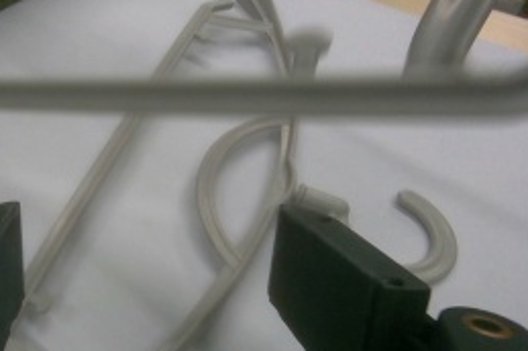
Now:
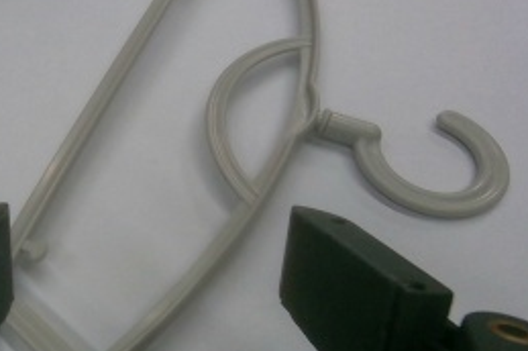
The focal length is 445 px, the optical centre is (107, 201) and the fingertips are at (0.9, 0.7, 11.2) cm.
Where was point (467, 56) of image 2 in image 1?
[424, 141]
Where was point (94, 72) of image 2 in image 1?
[98, 136]
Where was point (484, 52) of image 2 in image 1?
[438, 138]
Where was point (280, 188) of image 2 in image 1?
[260, 254]
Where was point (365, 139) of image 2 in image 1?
[335, 214]
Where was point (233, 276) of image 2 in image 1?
[217, 334]
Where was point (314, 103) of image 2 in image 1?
[292, 177]
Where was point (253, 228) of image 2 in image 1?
[236, 289]
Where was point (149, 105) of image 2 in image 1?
[146, 170]
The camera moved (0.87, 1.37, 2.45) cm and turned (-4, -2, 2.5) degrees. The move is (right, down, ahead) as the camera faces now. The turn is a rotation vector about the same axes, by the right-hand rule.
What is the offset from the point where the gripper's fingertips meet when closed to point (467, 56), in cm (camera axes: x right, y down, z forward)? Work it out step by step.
In image 1: (424, 141)
Lens distortion: small
Corrected for the turn = (424, 141) rotated by (4, 2, -2.5) degrees = (449, 92)
Disparity in y = 92 - 56 = 36 px
Pixels from centre = 92 - 201 = -109 px
Depth = (focal length * move down - pixels from centre * move ahead) / disparity = (445 * 1.37 - (-109) * 2.45) / 36 = (609.65 - (-267.05)) / 36 = 876.7 / 36 = 24.4 cm
Right of the camera: about 20.0 cm
Down from the camera: about -8.1 cm
From the fingertips = (right, down, depth) - fingertips = (20.0, -8.1, 24.4) - (0.9, 0.7, 11.2) = (19.1, -8.8, 13.2) cm
Between the fingers? no
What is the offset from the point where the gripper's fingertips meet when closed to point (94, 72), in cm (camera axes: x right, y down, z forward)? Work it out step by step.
In image 1: (98, 136)
Lens distortion: small
Corrected for the turn = (98, 136) rotated by (4, 2, -2.5) degrees = (110, 104)
Disparity in y = 104 - 72 = 32 px
Pixels from centre = 104 - 201 = -97 px
Depth = (focal length * move down - pixels from centre * move ahead) / disparity = (445 * 1.37 - (-97) * 2.45) / 32 = (609.65 - (-237.65)) / 32 = 847.3 / 32 = 26.5 cm
Right of the camera = (x - centre x) * depth / focal length = (94 - 107) * 26.5 / 445 = -0.8 cm
Down from the camera = (y - centre y) * depth / focal length = (72 - 201) * 26.5 / 445 = -7.7 cm
From the fingertips = (right, down, depth) - fingertips = (-0.8, -7.7, 26.5) - (0.9, 0.7, 11.2) = (-1.7, -8.4, 15.3) cm
Between the fingers? no
